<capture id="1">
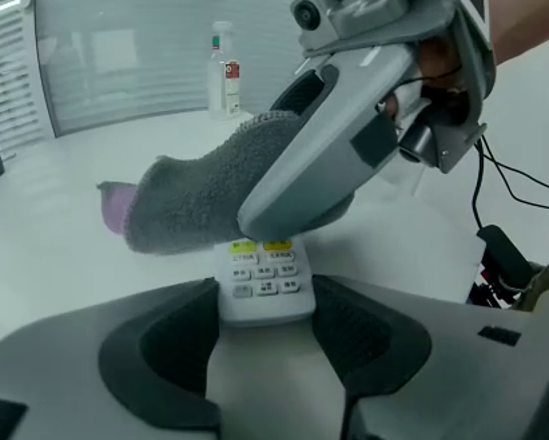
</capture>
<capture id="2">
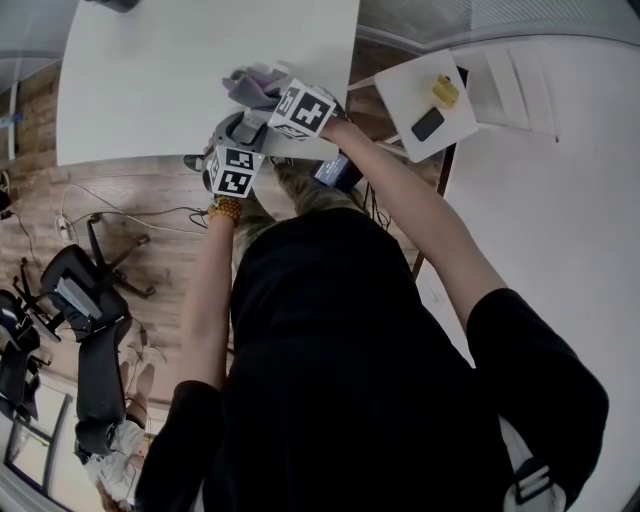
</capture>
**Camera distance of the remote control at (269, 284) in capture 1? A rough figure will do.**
8 centimetres.

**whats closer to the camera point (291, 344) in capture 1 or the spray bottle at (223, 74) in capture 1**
Point (291, 344) in capture 1.

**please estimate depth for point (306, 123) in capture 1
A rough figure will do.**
9 centimetres.

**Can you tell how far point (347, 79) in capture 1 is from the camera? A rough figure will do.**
9 centimetres.

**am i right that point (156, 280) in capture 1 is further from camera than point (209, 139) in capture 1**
No.

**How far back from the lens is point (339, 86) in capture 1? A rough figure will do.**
9 centimetres.

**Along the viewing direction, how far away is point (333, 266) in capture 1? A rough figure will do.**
14 centimetres.

